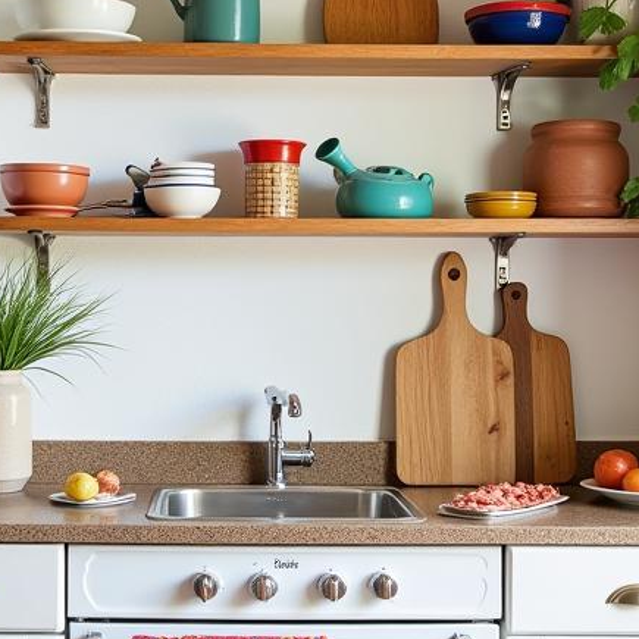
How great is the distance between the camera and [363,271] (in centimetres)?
274

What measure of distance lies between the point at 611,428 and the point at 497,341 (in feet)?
1.05

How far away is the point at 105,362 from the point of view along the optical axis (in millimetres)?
2695

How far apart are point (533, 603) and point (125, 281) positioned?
111 centimetres

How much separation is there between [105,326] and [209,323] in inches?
9.1

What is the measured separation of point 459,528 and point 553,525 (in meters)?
0.17

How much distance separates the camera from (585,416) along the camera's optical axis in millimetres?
2773

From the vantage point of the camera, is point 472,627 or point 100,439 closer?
point 472,627

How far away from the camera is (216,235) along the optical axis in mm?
2637

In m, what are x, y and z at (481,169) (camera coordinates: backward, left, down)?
(-2.76, -0.35, -0.33)

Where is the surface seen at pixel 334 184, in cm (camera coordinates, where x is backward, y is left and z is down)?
(-273, -3, -30)

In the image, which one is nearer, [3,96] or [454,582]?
[454,582]

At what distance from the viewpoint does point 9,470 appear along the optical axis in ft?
8.11

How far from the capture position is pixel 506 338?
274 cm

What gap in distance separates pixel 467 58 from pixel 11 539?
130 cm

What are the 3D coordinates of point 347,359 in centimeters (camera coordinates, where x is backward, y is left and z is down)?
(-274, -6, 9)

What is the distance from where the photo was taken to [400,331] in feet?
9.01

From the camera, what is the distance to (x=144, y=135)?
107 inches

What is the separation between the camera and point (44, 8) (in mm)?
2435

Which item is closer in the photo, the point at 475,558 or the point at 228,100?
the point at 475,558

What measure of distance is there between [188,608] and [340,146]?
3.49 feet
